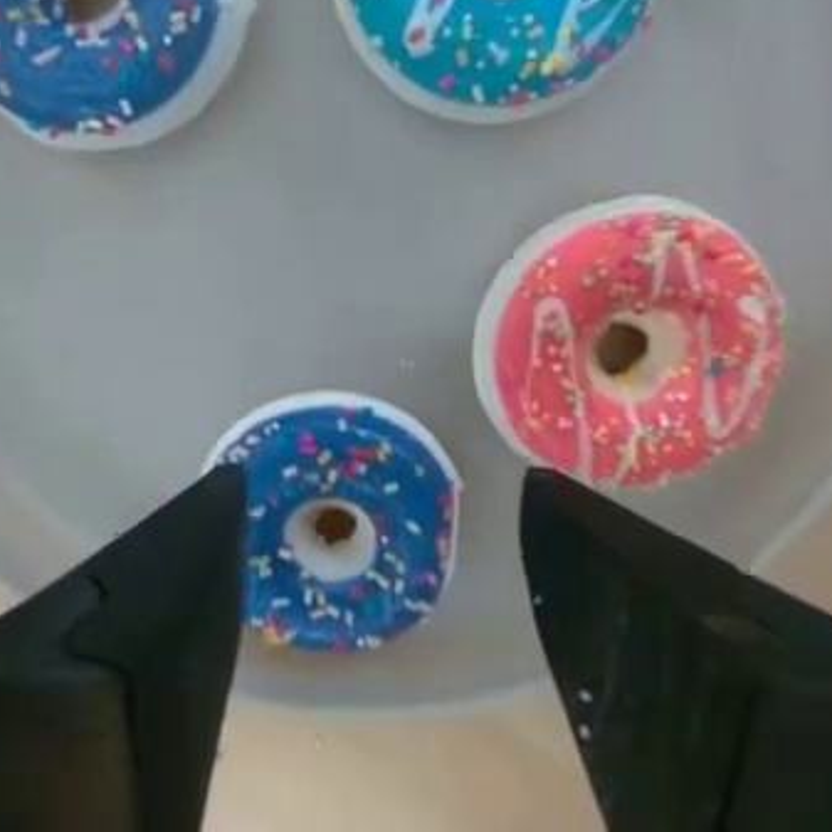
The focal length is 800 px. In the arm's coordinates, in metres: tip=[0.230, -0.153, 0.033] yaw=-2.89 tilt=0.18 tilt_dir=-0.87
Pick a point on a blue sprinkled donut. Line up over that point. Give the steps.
Blue sprinkled donut: at (351, 475)
Spot straight below the gripper: (387, 461)
Offset right in the picture ≈ -0.006 m
Offset up in the picture ≈ -0.003 m
Picture right, in the arm's axes = (cos(yaw), sin(yaw)) = (cos(-2.89), sin(-2.89)) = (-0.969, -0.249)
Picture up, in the arm's axes = (-sin(yaw), cos(yaw)) = (0.249, -0.969)
Move = offset right × picture right + offset up × picture up = -0.006 × (-0.969, -0.249) + (-0.003) × (0.249, -0.969) = (0.005, 0.004) m
Goal = tip + move = (0.230, -0.153) + (0.005, 0.004) = (0.235, -0.149) m
Length of the move = √(0.005² + 0.004²) = 0.006 m
Lined up already (within 0.02 m)? 0.006 < 0.02, so yes
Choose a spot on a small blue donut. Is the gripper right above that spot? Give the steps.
Small blue donut: at (482, 50)
Spot straight below the gripper: (387, 461)
Offset right in the picture ≈ 0.013 m
Offset up in the picture ≈ 0.066 m
Picture right, in the arm's axes = (cos(yaw), sin(yaw)) = (cos(-2.89), sin(-2.89)) = (-0.969, -0.249)
Picture up, in the arm's axes = (-sin(yaw), cos(yaw)) = (0.249, -0.969)
Move = offset right × picture right + offset up × picture up = 0.013 × (-0.969, -0.249) + 0.066 × (0.249, -0.969) = (0.004, -0.067) m
Goal = tip + move = (0.230, -0.153) + (0.004, -0.067) = (0.234, -0.220) m
Length of the move = √(0.004² + (-0.067)²) = 0.067 m
Lined up (within 0.02 m)? 0.067 ≥ 0.02, so no
